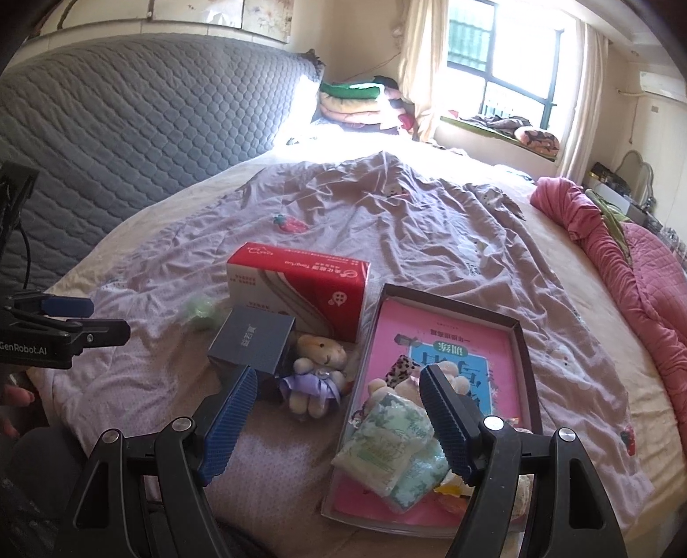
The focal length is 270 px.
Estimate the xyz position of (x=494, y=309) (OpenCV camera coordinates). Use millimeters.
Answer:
(252, 48, 402)

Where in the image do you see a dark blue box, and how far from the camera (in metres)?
[253, 343], 0.255 metres

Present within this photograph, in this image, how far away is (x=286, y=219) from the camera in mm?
573

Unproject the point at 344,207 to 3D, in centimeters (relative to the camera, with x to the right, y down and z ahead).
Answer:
(0.3, -17.4, 64.8)

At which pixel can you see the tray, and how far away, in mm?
[529, 374], 282 mm

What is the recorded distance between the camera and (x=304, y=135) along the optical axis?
4.338 ft

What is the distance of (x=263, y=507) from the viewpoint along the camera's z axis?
6.91 inches

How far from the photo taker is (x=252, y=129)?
1009 mm

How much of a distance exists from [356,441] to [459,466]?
0.141m

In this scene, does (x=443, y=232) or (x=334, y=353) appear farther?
(x=443, y=232)

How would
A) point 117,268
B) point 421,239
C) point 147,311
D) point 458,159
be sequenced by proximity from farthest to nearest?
point 458,159, point 421,239, point 117,268, point 147,311

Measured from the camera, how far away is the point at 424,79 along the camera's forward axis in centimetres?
196.3

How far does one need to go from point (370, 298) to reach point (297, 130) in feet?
4.416

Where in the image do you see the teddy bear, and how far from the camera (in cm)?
(317, 374), 27.5 cm

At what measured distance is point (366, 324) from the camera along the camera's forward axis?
0.372 m

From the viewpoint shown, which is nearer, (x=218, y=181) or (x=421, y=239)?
(x=421, y=239)

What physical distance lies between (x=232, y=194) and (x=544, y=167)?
10.202 feet

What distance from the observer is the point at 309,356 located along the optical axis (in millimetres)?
288

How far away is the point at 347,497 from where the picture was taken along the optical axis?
0.181 metres

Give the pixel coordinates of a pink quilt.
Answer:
(646,277)

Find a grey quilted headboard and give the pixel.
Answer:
(125, 109)

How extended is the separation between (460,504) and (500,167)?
2239 mm
